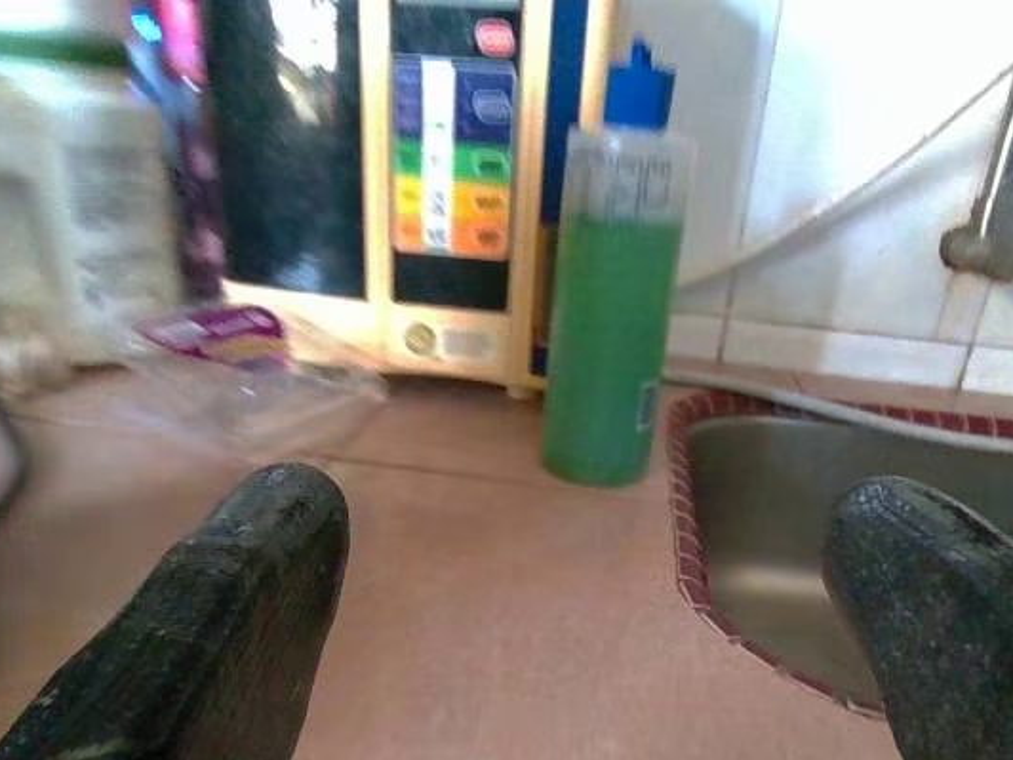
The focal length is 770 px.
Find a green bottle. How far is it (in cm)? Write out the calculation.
Location: (612, 317)
Edges: (583, 482), (646, 46)
Size in pixels = sqrt((646 - 583)^2 + (482 - 46)^2) = 441 px
True size ≈ 19.8 cm
Distance from the camera = focal length * true size / size in pixels = 770 * 19.8 / 441 = 34.6 cm
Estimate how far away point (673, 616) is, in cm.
29.4
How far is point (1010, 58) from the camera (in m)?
0.484
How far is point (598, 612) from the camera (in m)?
0.293
